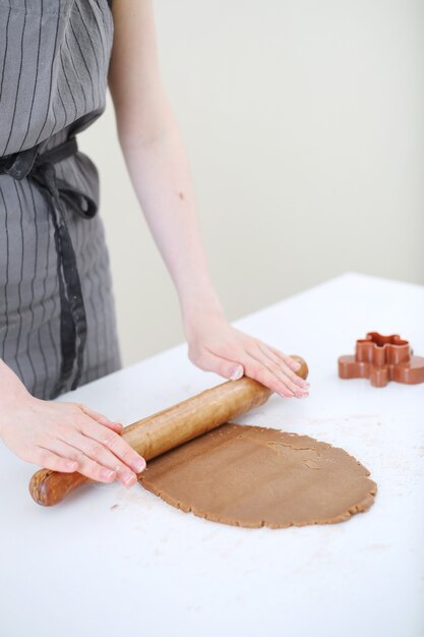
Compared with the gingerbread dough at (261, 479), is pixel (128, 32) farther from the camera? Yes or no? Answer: yes
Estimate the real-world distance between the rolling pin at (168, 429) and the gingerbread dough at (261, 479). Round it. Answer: 14 cm
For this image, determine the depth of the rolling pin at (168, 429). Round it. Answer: 158 cm
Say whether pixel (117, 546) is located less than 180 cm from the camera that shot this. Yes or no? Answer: yes
